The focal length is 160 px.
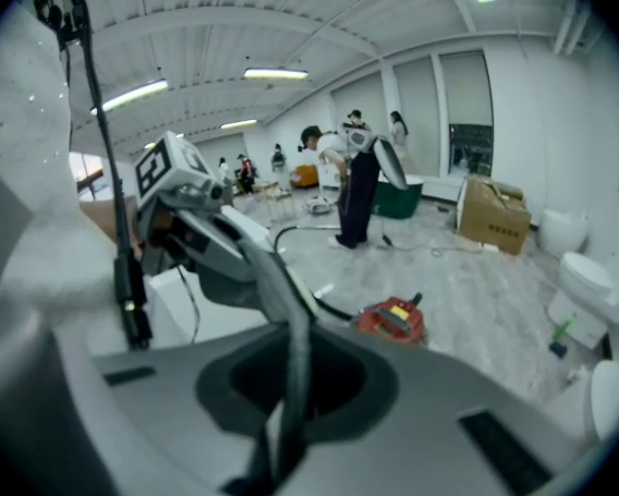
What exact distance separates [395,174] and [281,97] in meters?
5.074

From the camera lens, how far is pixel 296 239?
2136 millimetres

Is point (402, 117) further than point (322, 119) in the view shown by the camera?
No

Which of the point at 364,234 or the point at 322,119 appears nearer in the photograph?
the point at 364,234

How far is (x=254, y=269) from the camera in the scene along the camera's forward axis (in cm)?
15.6

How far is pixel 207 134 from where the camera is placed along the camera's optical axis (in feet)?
16.452

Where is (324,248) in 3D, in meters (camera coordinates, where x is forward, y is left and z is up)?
(1.835, -0.166, 0.000)

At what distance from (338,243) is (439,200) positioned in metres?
2.517

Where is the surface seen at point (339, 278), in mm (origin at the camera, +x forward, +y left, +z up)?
(1386, -258, -262)

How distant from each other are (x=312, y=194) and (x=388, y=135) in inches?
87.04

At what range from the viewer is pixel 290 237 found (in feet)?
7.285

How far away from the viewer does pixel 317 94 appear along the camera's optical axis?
338.7cm

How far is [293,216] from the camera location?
291.0cm

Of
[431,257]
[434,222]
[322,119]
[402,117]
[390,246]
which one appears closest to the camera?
[431,257]

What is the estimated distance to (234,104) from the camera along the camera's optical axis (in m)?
3.464

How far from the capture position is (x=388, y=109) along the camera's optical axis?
8.025ft

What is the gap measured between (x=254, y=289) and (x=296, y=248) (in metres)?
1.777

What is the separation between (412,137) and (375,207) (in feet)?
5.991

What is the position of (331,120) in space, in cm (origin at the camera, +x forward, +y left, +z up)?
(353.3, -60.7, 326.6)

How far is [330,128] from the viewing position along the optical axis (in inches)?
143.89

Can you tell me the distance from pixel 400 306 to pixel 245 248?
627 millimetres

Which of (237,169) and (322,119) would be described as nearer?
(322,119)

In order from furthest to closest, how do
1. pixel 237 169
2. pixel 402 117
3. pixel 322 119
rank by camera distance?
1. pixel 237 169
2. pixel 322 119
3. pixel 402 117
